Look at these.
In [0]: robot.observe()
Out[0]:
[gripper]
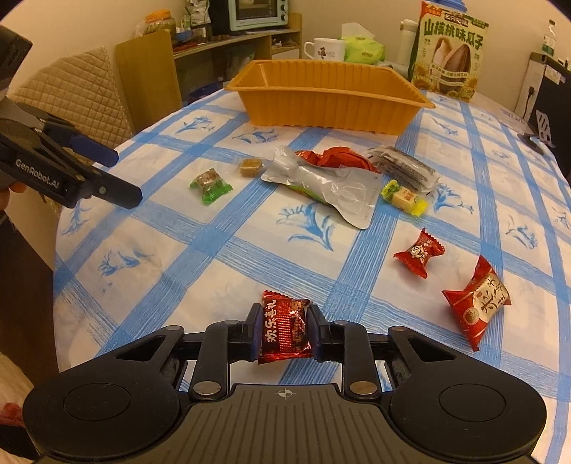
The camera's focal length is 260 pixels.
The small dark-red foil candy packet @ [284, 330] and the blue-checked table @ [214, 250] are 10.3 centimetres apart.
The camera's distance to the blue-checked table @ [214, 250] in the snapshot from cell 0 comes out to 20.7 centimetres.
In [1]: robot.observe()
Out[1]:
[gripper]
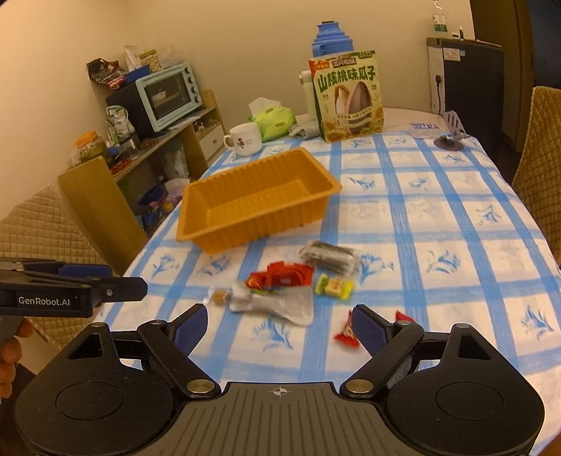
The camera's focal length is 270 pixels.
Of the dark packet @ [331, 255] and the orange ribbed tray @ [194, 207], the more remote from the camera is the orange ribbed tray.
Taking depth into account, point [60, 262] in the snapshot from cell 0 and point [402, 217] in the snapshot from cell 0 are 33.9 centimetres apart.
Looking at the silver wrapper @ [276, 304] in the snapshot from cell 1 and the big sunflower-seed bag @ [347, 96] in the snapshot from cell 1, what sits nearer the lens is the silver wrapper.
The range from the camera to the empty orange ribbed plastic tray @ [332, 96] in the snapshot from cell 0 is 28.7 centimetres.
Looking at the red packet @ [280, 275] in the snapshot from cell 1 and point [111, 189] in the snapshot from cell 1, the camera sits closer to the red packet @ [280, 275] in the snapshot from cell 1.
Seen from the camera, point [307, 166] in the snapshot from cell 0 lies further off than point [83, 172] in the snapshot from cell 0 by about 10.6 centimetres.
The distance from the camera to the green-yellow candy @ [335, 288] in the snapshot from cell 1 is 33.2 centimetres.
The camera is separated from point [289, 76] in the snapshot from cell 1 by 127.9 centimetres.
